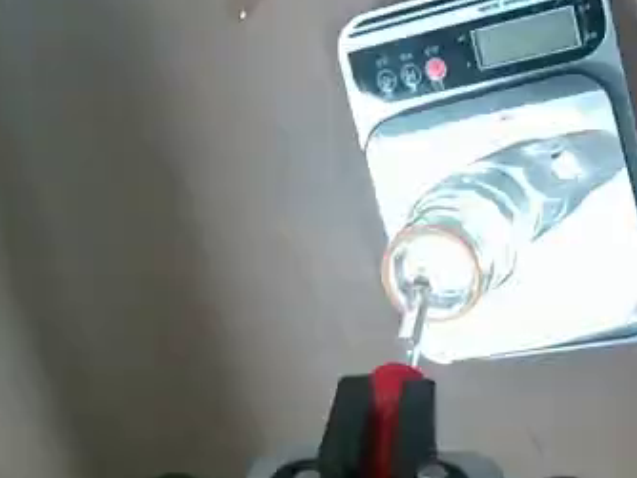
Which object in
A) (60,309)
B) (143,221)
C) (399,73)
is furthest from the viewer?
(60,309)

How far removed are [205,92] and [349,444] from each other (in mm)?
379

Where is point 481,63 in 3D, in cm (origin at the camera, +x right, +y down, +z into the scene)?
(8.5, -9.2, 37.6)

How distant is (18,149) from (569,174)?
0.39m

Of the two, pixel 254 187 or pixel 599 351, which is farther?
pixel 254 187

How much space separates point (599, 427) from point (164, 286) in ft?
0.98

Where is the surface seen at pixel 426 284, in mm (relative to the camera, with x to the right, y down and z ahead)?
(44, 18, 299)

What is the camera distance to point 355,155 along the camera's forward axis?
0.44 m

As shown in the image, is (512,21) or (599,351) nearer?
(512,21)

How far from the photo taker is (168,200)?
20.08 inches

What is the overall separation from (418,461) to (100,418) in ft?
1.69

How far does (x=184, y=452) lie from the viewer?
0.57 m

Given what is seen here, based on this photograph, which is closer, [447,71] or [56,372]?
[447,71]

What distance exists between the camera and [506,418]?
1.484 feet

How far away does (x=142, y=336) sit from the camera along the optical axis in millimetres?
553

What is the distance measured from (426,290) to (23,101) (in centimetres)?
36.3

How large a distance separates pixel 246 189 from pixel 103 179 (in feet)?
0.36

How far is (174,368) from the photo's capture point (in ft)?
1.80

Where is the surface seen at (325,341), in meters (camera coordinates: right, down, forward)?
(0.006, 0.065, 0.491)

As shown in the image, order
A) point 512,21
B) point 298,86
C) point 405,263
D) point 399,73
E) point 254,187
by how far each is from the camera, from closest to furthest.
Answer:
point 405,263
point 512,21
point 399,73
point 298,86
point 254,187

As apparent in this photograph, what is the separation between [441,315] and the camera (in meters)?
0.29

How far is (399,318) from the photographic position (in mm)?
463

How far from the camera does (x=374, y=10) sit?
1.297 ft
